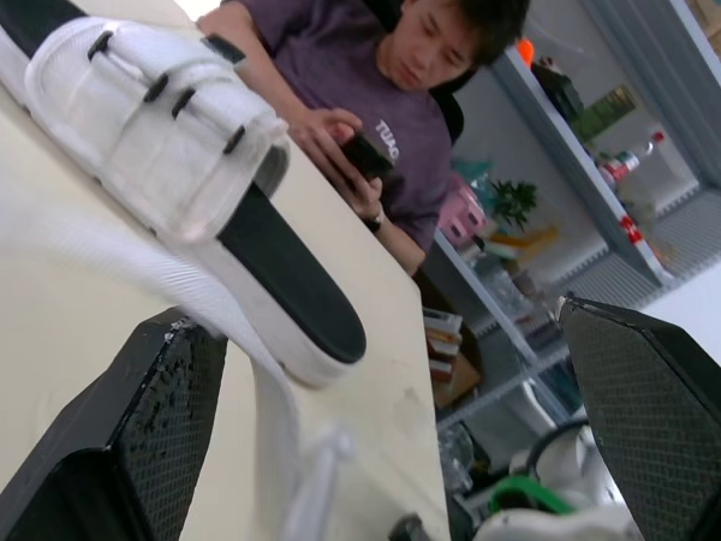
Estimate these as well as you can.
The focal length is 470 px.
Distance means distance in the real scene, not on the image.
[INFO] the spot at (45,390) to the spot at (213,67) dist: 164 millimetres.
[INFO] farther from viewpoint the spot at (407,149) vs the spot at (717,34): The spot at (717,34).
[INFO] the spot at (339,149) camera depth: 761 millimetres.
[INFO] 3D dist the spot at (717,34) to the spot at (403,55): 941 millimetres.
